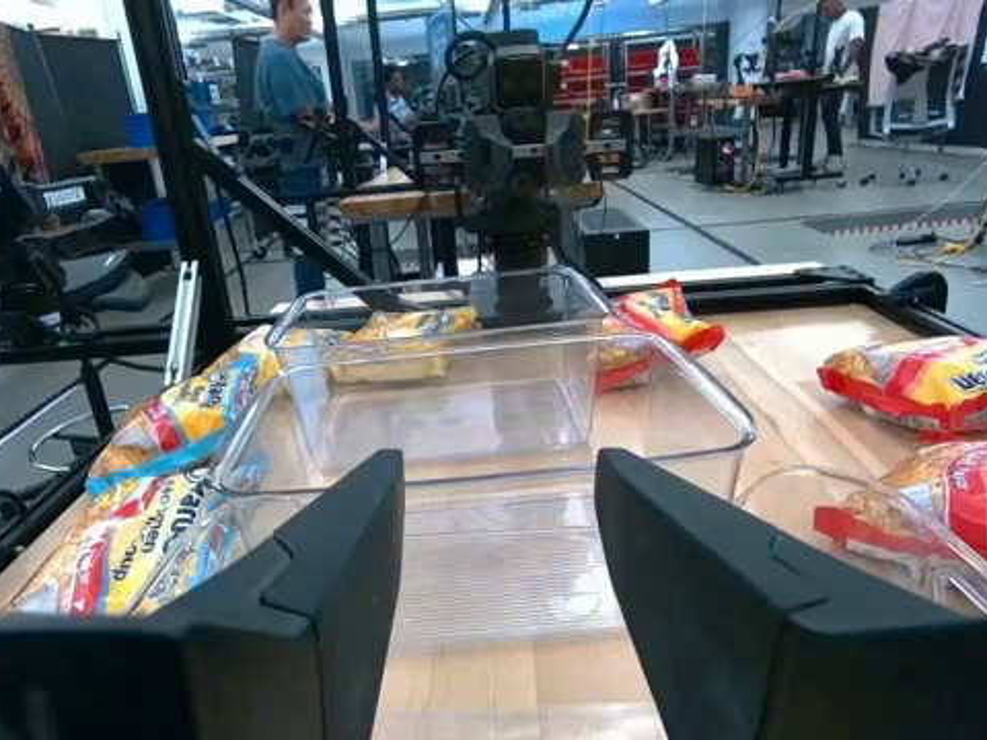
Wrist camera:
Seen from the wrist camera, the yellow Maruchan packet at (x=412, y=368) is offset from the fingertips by 2.7 centimeters to the left.
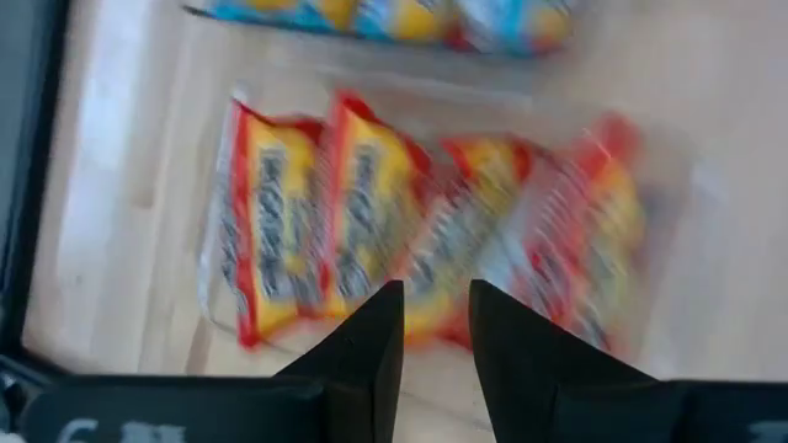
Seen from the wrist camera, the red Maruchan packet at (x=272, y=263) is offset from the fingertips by 8.5 centimeters to the left.
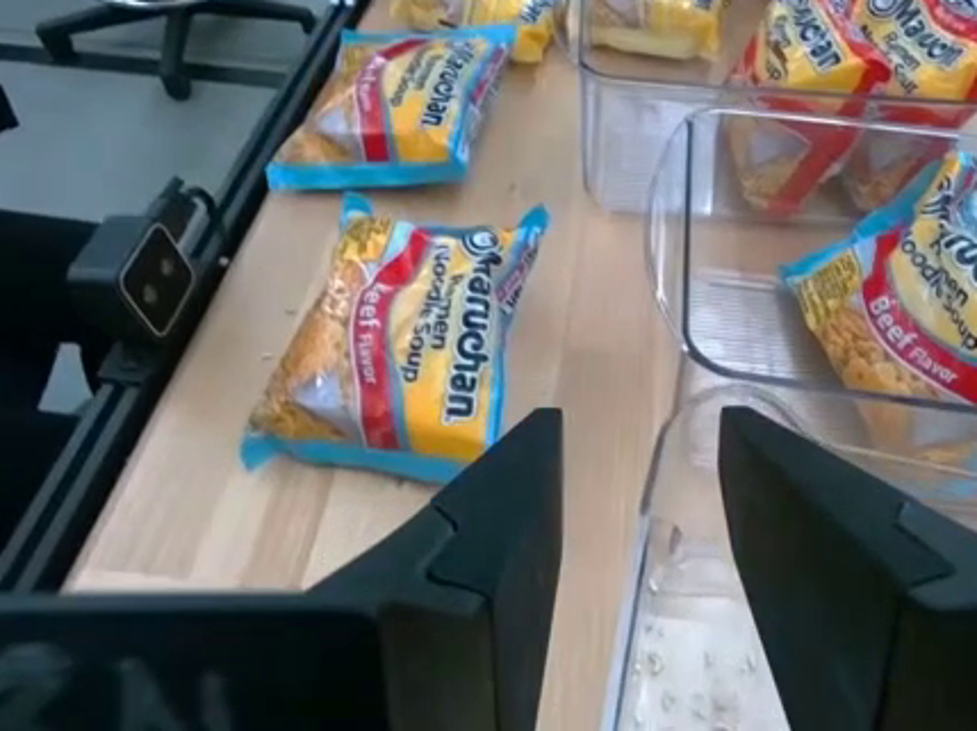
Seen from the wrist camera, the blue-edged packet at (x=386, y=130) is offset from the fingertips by 12.0 centimeters to the left.
